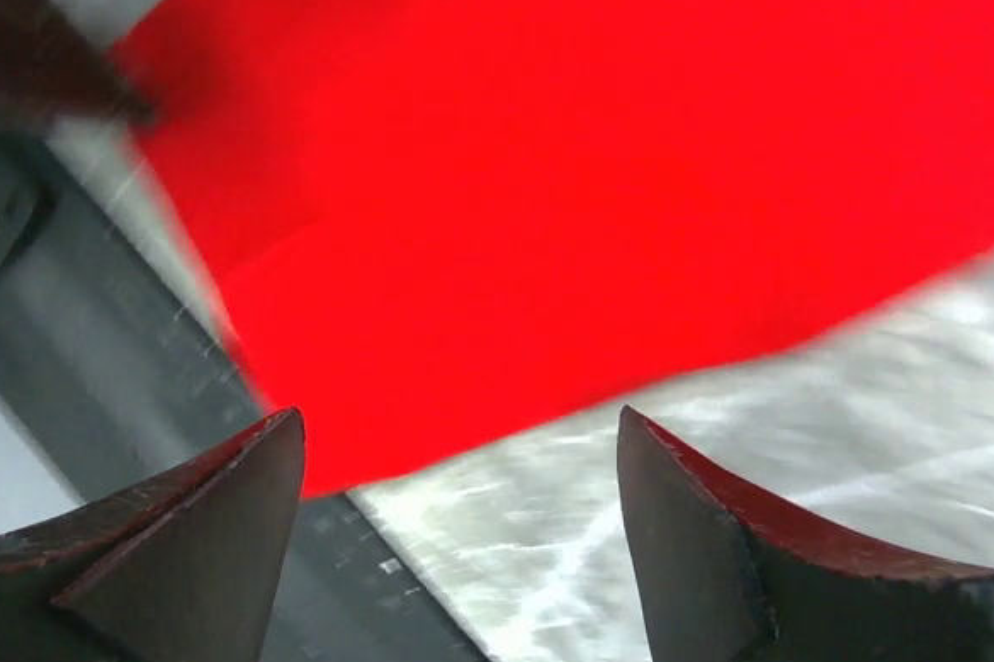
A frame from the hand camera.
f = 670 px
Operator: If the gripper moves 200 millimetres in the direction it points, is it still short of the red cloth seen at [570, 179], or not?
Robot: No.
Operator: Tell me how far into the scene the dark rail seen at [128, 364] sits, measured from the camera. A rough figure will do. Say it as you would aloud.
Robot: Two hundred ninety-two millimetres.
